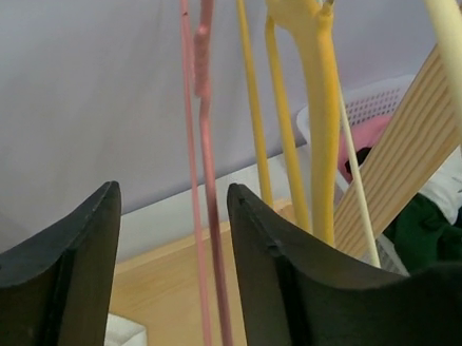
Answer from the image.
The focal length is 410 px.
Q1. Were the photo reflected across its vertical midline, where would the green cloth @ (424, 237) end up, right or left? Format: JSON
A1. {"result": "left"}

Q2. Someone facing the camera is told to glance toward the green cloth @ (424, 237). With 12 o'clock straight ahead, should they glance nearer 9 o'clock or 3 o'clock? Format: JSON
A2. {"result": "9 o'clock"}

